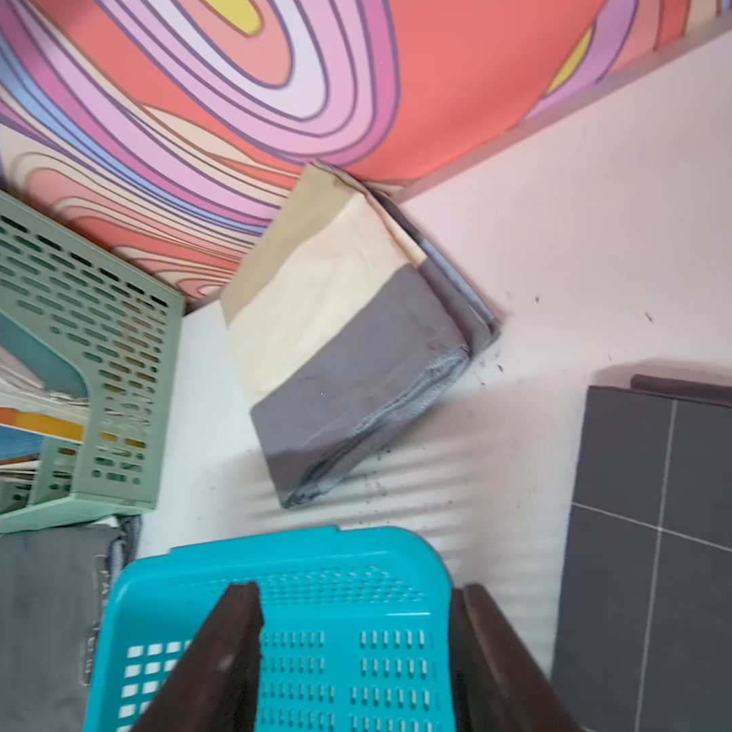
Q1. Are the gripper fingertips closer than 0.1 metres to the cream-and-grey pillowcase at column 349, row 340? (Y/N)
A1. N.

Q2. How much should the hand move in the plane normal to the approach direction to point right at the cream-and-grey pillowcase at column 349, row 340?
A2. Left 0.017 metres, down 0.082 metres.

